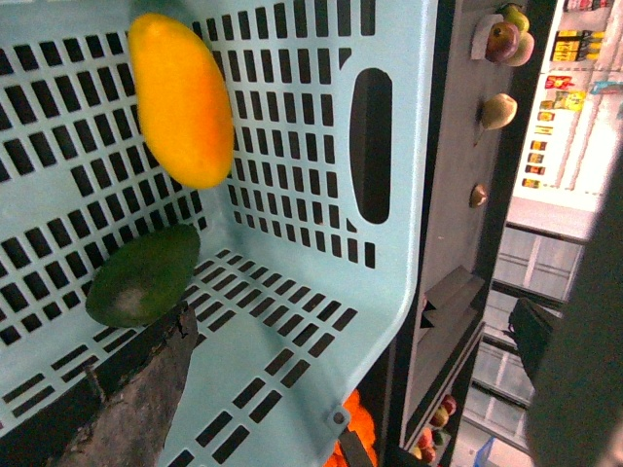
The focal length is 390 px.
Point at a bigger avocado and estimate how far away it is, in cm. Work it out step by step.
Pixel: (141, 281)
Endpoints: (100, 322), (194, 228)
Size in pixels = sqrt((194 - 100)^2 + (322 - 228)^2) = 133 px
Physical size ≈ 9.8 cm
Depth = focal length * physical size / size in pixels = 390 * 9.8 / 133 = 28.7 cm
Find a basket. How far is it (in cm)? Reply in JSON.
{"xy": [299, 292], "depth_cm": 32.9}
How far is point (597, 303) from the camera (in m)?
0.073
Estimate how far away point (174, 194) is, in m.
0.318
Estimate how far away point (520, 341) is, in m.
0.099
